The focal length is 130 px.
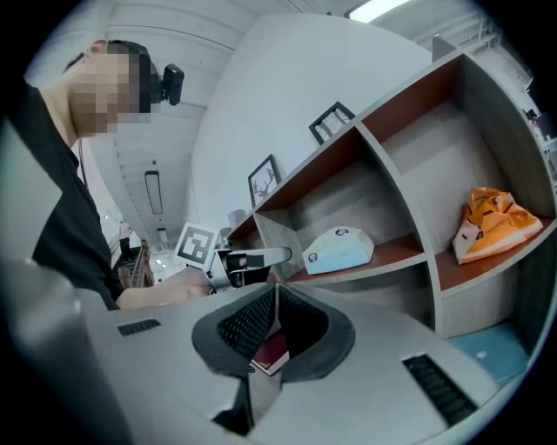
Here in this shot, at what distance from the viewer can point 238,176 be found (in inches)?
25.94

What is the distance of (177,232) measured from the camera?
3.69 m

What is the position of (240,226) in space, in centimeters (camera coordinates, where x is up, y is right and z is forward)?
(-2.1, -13.2, 44.1)

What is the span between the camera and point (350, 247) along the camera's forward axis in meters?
0.21

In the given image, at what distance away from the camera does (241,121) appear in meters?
0.61

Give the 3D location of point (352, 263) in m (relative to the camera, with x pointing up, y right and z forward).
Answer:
(-0.077, 0.129, 0.207)

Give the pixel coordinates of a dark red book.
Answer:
(271,355)

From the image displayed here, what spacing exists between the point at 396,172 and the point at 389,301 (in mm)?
310

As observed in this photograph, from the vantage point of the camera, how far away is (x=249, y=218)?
0.39 metres

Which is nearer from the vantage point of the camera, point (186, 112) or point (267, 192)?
point (267, 192)

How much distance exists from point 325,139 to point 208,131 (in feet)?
4.17

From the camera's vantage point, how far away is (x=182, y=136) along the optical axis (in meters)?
1.33

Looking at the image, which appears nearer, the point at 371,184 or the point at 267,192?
the point at 371,184

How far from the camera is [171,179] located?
187.4 centimetres

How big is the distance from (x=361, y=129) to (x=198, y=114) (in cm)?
188.9

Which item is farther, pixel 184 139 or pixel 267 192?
pixel 184 139

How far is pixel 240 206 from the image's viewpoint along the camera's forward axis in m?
0.67

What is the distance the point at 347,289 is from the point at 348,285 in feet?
0.05
